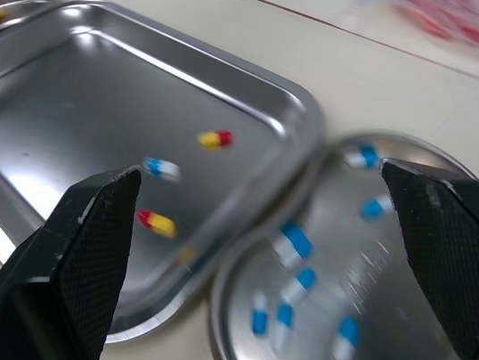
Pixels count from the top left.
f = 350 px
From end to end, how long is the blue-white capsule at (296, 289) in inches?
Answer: 0.9 in
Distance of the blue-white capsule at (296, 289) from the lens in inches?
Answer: 7.1 in
